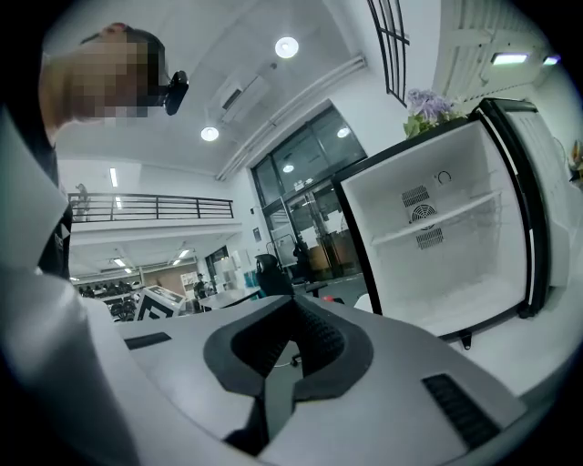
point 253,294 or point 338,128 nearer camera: point 253,294
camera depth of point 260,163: 4.5 m
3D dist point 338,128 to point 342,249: 3.1 m
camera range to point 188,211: 3.5 m
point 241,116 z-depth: 3.2 m
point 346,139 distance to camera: 2.9 m
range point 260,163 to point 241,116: 1.7 m
